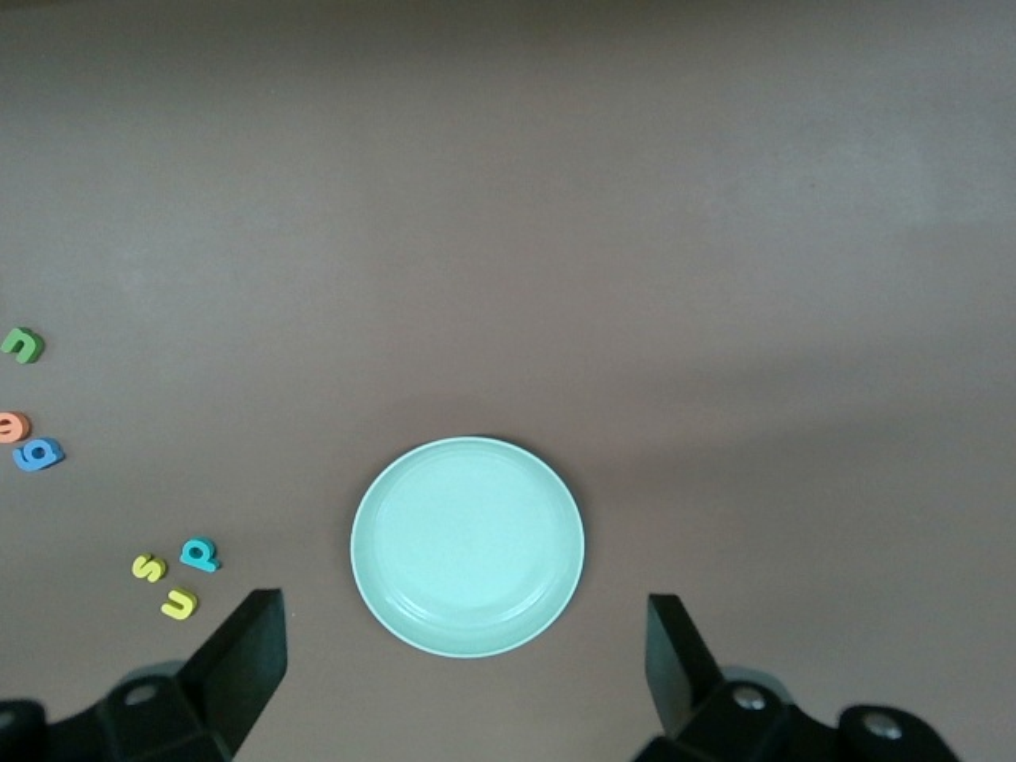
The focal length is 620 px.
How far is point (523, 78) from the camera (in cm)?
49.3
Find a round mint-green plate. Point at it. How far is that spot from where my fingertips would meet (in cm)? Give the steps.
Where the fingertips would meet: at (471, 607), depth ≈ 16.4 cm
Round mint-green plate: at (467, 548), depth ≈ 54.2 cm
Ahead = object depth - fingertip depth = 54.2 - 16.4 = 37.8 cm
Right of the fingertips ≈ -2.8 cm
Down from the fingertips ≈ 8.6 cm
Straight-line distance = √(ahead² + right² + down²) = √(37.8² + (-2.8)² + 8.6²) = 38.9 cm
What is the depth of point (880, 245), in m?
0.521
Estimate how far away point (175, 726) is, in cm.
9.9
